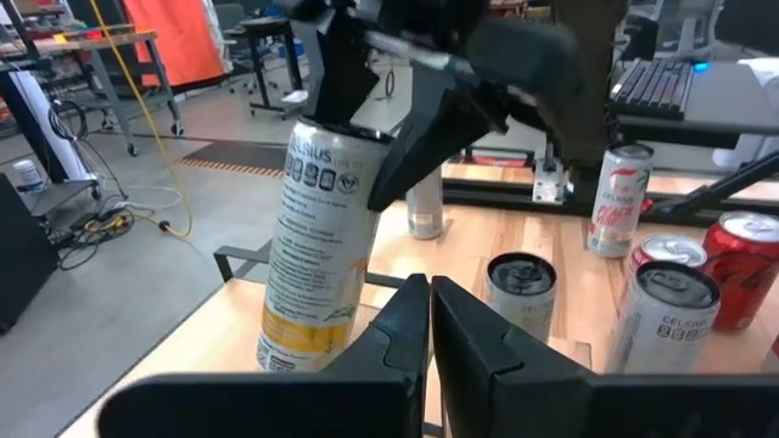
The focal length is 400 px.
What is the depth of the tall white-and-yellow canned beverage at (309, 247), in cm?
21.9
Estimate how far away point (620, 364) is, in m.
0.331
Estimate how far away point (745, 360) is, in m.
0.402
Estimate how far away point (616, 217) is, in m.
0.526
